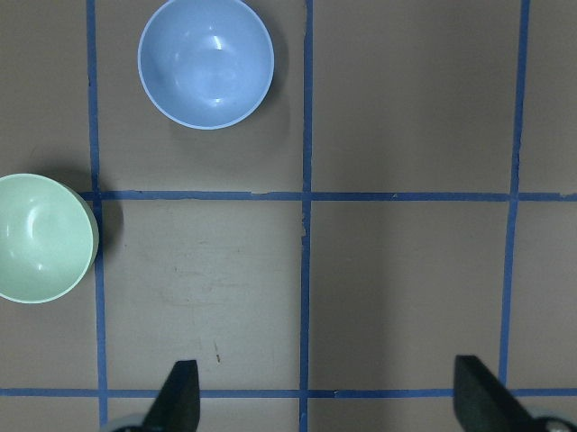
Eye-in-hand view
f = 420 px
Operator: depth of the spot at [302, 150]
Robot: 478 mm from the camera.
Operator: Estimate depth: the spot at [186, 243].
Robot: The camera is 486 mm from the spot at [186, 243].
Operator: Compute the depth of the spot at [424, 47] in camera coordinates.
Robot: 469 mm, roughly.
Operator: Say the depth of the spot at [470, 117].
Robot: I'd estimate 476 mm.
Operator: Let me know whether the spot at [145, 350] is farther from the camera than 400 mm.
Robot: Yes.
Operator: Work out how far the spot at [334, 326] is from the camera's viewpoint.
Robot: Depth: 496 mm.
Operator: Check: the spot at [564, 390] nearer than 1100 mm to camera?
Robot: Yes.
